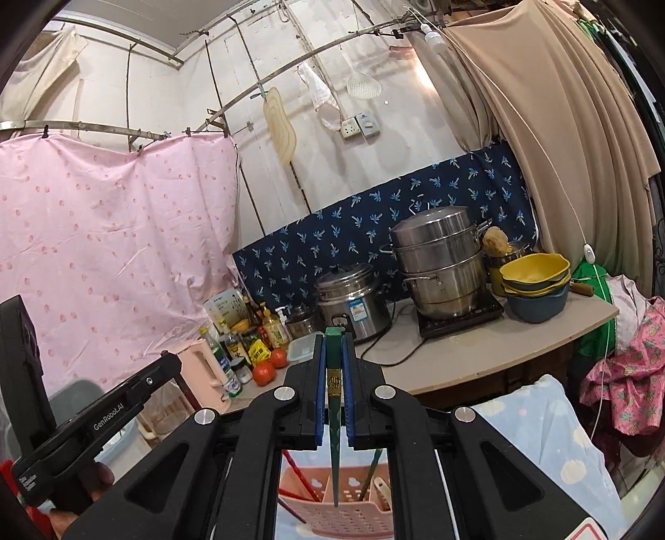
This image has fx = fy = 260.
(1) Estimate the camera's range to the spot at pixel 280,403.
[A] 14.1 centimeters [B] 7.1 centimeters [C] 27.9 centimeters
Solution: [B]
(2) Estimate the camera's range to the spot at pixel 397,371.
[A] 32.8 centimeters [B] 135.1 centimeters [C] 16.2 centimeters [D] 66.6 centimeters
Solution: [D]
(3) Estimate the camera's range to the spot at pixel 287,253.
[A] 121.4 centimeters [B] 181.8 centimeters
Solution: [A]
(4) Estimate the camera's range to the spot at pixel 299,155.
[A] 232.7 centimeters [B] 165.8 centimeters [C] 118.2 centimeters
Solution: [C]
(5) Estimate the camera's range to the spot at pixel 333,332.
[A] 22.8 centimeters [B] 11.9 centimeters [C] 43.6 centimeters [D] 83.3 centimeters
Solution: [B]
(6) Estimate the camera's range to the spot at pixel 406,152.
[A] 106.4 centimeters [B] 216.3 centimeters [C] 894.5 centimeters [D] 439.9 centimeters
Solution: [A]
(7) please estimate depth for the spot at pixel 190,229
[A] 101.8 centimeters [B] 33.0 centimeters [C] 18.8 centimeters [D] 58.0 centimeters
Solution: [A]
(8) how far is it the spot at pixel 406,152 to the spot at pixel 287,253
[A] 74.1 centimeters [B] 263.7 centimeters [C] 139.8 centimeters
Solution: [A]
